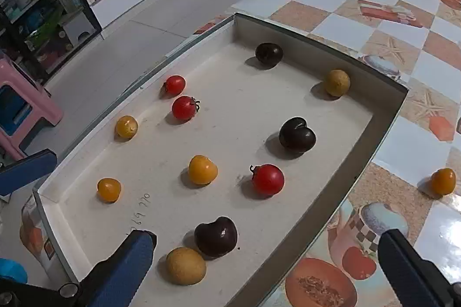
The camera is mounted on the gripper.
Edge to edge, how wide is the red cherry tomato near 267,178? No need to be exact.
2 centimeters
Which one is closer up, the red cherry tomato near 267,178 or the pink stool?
the red cherry tomato
